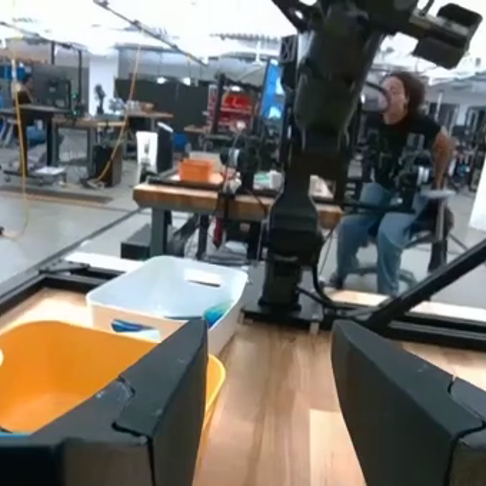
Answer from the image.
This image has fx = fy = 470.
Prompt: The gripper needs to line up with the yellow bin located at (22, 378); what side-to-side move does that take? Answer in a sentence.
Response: The left/right gap between the gripper fingers and the yellow bin located at (22, 378) measures 207 millimetres to the left.

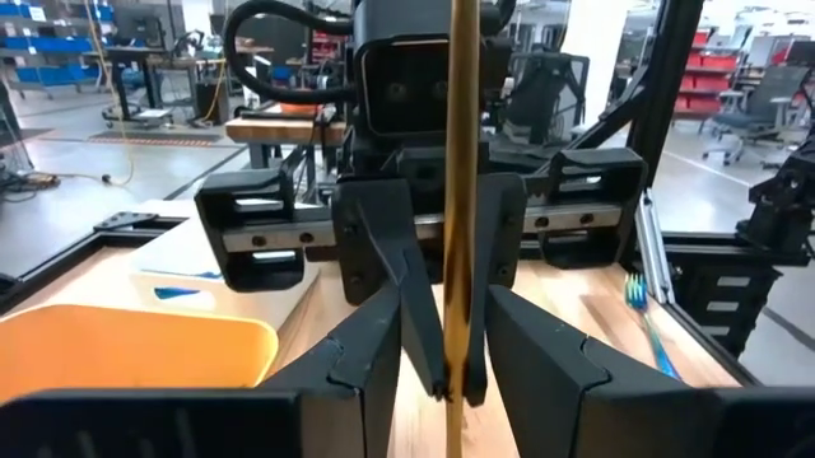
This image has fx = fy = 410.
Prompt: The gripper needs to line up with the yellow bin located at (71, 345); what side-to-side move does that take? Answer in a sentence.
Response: The left/right gap between the gripper fingers and the yellow bin located at (71, 345) measures 274 millimetres to the left.

